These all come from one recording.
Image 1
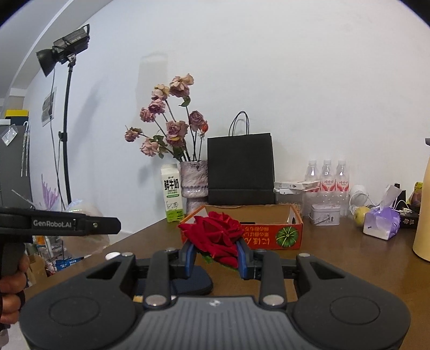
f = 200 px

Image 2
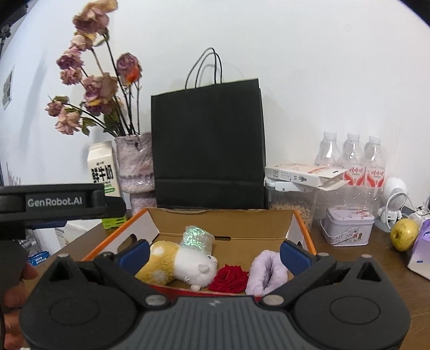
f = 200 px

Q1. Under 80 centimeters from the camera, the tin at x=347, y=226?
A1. yes

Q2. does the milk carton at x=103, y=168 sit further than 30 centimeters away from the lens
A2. yes

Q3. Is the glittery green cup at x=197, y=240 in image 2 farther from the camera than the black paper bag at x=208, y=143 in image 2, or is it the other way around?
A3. The black paper bag.

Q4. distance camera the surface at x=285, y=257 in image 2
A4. It's roughly 12.5 centimeters from the lens.

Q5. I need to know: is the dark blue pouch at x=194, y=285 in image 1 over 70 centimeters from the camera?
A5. no

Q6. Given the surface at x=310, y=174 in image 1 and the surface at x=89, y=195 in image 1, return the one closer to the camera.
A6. The nearer one is the surface at x=310, y=174 in image 1.

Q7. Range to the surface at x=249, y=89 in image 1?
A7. Looks like 78.0 centimeters.

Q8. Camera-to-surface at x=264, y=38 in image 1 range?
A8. Estimated at 69.9 centimeters.

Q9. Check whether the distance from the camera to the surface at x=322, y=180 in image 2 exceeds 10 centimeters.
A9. yes

